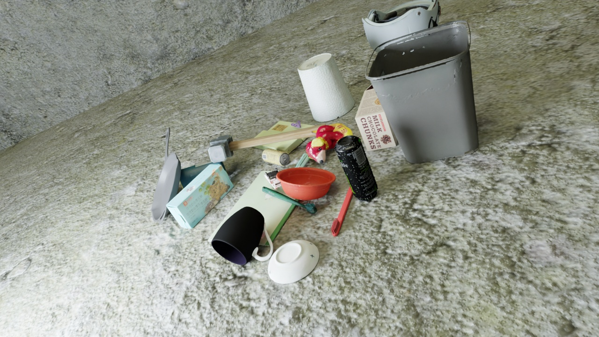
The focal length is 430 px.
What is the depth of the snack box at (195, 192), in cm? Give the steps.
Endpoints: (175, 220), (226, 171)
Physical size ≈ 18.0 cm
Size in the image = sqrt((226 - 175)^2 + (220 - 171)^2) = 71 px
Distance from the camera = focal length * physical size / size in the image = 430 * 18.0 / 71 = 109.0 cm
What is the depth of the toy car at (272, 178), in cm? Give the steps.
Endpoints: (271, 170), (274, 189)
Physical size ≈ 4.6 cm
Size in the image = sqrt((274 - 271)^2 + (189 - 170)^2) = 19 px
Distance from the camera = focal length * physical size / size in the image = 430 * 4.6 / 19 = 104.1 cm
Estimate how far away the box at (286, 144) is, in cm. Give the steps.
Endpoints: (254, 146), (313, 125)
Physical size ≈ 18.4 cm
Size in the image = sqrt((313 - 254)^2 + (146 - 125)^2) = 63 px
Distance from the camera = focal length * physical size / size in the image = 430 * 18.4 / 63 = 125.6 cm
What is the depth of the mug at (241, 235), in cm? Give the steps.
Endpoints: (257, 210), (225, 259)
Physical size ≈ 11.8 cm
Size in the image = sqrt((257 - 225)^2 + (259 - 210)^2) = 59 px
Distance from the camera = focal length * physical size / size in the image = 430 * 11.8 / 59 = 86.0 cm
